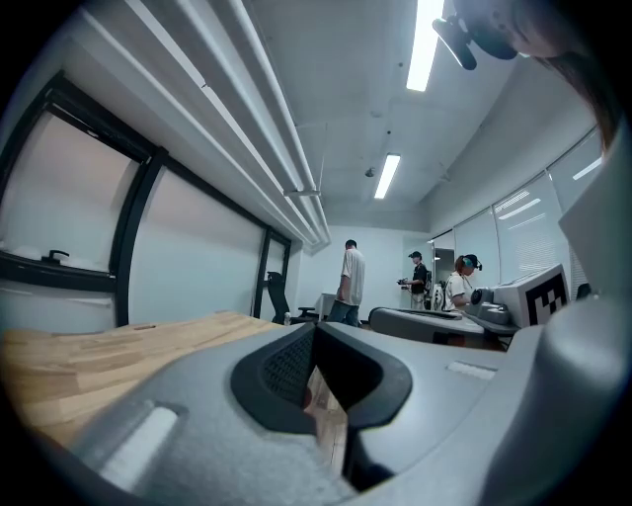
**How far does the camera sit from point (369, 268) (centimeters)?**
about 364.2 centimeters

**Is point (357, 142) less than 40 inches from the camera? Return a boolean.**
false

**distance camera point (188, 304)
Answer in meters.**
about 1.039 meters

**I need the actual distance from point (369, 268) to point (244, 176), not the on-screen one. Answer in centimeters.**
about 336.7 centimeters

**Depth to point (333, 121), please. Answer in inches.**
about 66.8 inches

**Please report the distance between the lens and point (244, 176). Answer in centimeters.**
about 118.2 centimeters

